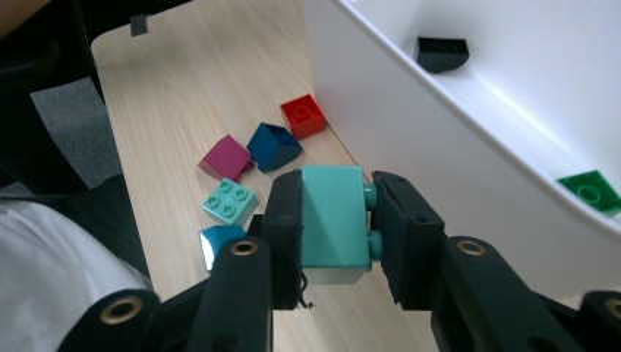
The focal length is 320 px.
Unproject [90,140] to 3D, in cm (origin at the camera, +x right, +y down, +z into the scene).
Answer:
(-81.0, -13.1, 116.6)

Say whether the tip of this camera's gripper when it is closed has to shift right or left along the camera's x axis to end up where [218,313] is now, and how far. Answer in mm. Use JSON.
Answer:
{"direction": "left", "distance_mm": 24}

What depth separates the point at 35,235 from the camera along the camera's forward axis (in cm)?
29.6

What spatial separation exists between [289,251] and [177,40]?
417mm

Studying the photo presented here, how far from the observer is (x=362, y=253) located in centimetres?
8.9

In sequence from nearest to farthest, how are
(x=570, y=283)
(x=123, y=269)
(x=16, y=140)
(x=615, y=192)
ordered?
(x=570, y=283)
(x=615, y=192)
(x=123, y=269)
(x=16, y=140)

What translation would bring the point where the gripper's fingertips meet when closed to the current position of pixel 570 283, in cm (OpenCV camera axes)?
(9.0, 3.4, 0.7)

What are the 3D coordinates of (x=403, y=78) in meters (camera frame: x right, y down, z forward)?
(0.042, -0.043, 0.141)

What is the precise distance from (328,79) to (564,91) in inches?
7.59

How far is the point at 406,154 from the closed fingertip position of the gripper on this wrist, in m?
0.082

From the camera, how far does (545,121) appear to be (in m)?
0.275

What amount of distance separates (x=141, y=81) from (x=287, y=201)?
1.197 feet

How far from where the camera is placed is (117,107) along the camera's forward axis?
0.350 meters

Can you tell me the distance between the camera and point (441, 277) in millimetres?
72

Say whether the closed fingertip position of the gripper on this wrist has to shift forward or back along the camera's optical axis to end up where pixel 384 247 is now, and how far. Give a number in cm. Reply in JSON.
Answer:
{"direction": "back", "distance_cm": 2.3}

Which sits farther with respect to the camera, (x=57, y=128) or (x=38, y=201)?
(x=57, y=128)

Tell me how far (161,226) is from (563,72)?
0.350m

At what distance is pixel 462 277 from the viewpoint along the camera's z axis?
0.198 ft

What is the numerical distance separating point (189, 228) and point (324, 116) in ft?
0.503

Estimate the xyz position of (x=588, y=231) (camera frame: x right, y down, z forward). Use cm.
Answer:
(8.5, 1.7, 9.6)

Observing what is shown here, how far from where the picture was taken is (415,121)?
151mm

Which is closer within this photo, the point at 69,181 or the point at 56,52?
the point at 56,52

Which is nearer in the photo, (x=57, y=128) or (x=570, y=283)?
(x=570, y=283)

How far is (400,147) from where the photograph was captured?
179mm

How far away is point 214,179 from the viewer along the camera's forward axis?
289 mm

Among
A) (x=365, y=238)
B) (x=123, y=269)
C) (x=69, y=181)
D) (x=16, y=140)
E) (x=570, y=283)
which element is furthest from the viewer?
(x=69, y=181)

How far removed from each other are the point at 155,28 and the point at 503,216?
0.461 m
